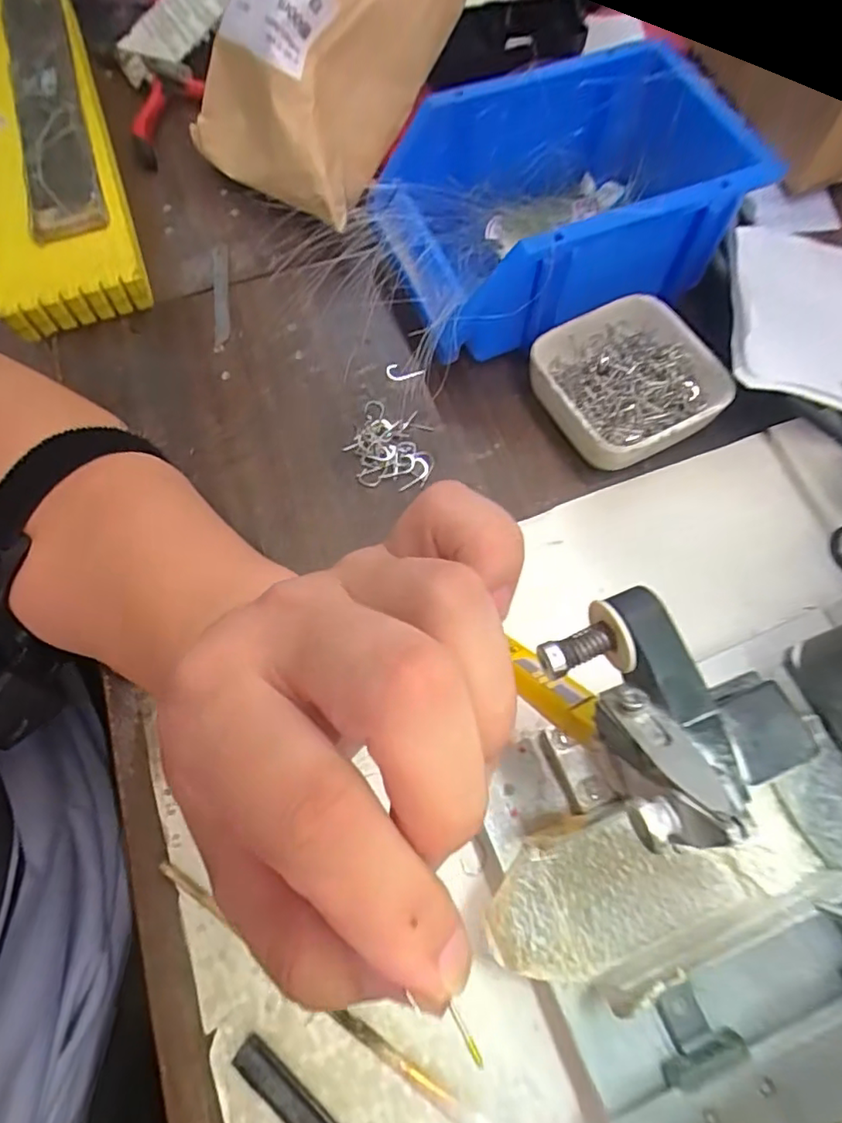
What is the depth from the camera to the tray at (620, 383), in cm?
31.5
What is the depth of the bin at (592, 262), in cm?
33.0
